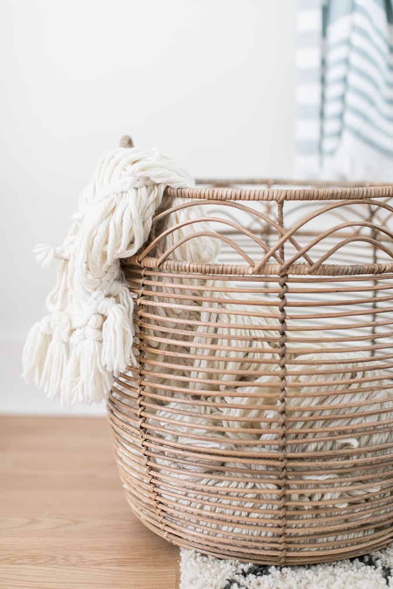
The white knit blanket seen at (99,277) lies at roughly 954 millimeters from the camera.
